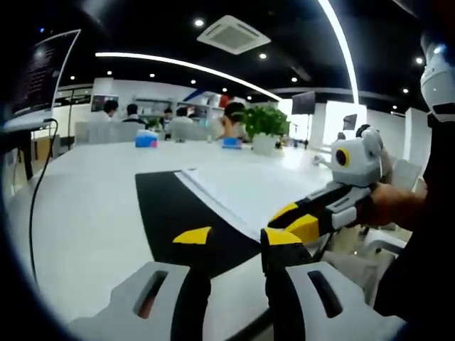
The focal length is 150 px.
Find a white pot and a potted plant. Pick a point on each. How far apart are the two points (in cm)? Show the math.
White pot: at (264, 142), depth ≈ 89.8 cm
Potted plant: at (266, 124), depth ≈ 82.5 cm
Gap in the image plane ≈ 9.2 cm
Depth gap = 89.8 − 82.5 = 7.3 cm
Distance = √(gap in the image plane² + depth gap²) = √(9.2² + 7.3²) = 11.7 cm
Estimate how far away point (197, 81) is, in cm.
508.1
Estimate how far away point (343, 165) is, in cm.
16.8
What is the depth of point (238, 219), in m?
0.199
